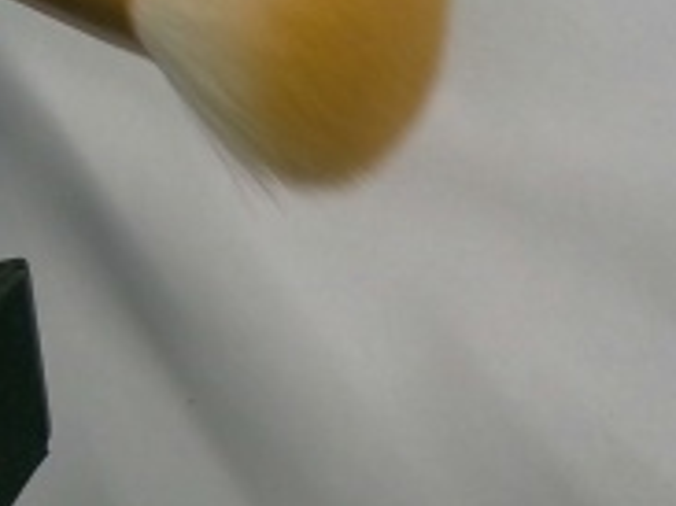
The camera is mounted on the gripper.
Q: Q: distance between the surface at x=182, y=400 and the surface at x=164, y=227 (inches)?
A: Estimated: 2 in.
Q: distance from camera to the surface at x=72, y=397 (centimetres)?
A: Looks like 20 cm.
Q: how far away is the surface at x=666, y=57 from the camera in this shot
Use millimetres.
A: The camera is 208 mm from the surface at x=666, y=57.
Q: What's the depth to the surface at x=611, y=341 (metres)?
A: I'd say 0.18 m.
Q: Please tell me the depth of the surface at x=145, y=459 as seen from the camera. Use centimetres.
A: It's roughly 19 cm from the lens.
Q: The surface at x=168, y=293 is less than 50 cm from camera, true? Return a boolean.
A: true
